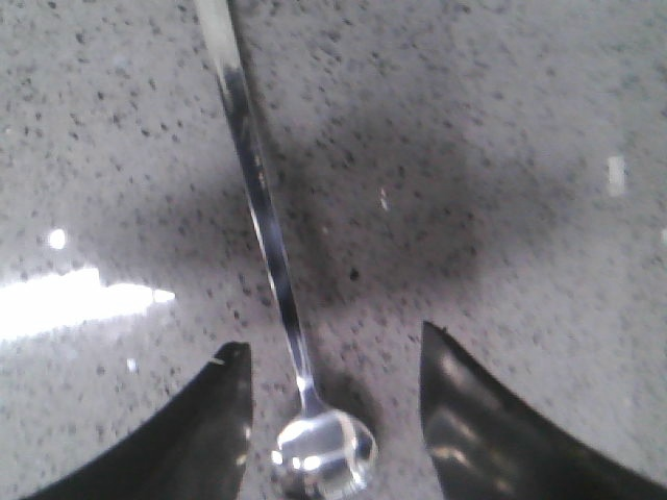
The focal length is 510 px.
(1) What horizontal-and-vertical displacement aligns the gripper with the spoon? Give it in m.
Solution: 0.005 m to the left, then 0.061 m down
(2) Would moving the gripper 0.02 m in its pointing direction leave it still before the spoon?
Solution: yes
